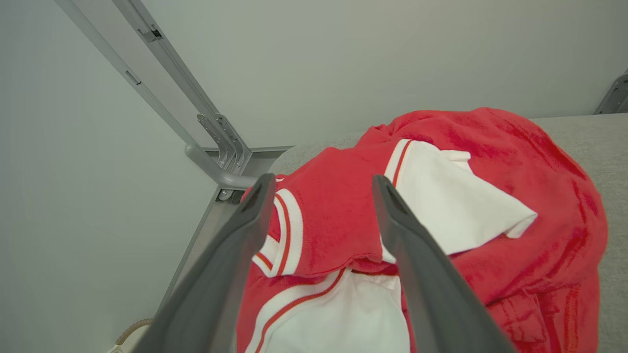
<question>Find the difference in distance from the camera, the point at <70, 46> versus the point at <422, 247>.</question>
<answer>12.6in.</answer>
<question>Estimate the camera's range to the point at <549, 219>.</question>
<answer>6.2in.</answer>
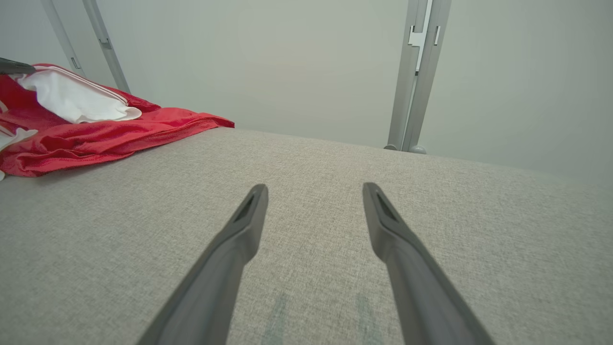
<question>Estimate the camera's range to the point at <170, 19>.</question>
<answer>26.1in.</answer>
